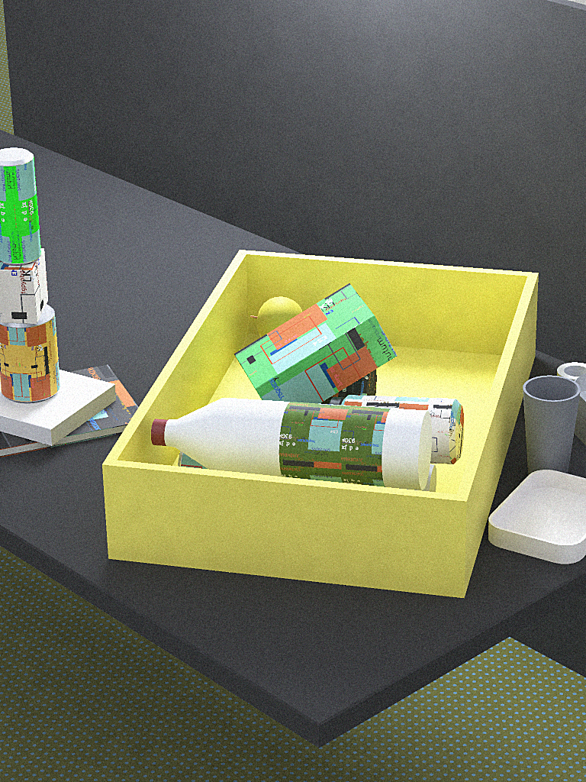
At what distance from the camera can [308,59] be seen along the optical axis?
3285mm

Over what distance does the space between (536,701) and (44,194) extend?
3.622 ft

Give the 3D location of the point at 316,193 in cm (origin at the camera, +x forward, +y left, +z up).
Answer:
(337.8, -3.8, 31.9)

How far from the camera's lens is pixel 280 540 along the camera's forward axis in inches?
89.14

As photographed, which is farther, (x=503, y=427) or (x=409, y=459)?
(x=503, y=427)

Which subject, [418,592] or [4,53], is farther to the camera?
[4,53]

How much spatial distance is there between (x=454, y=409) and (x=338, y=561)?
24.7 centimetres

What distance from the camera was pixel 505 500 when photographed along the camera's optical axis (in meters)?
2.38

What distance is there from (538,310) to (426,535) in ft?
3.07

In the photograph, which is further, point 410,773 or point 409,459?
point 410,773

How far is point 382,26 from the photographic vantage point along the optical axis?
3.14 meters

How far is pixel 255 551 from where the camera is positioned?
227.8 cm

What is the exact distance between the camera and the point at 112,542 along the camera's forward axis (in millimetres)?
2316

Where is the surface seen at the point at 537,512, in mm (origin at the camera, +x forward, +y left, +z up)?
(2395, -280, -140)

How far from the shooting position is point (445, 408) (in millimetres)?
2387

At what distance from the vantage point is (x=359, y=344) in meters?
2.47

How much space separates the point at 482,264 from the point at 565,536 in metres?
0.87
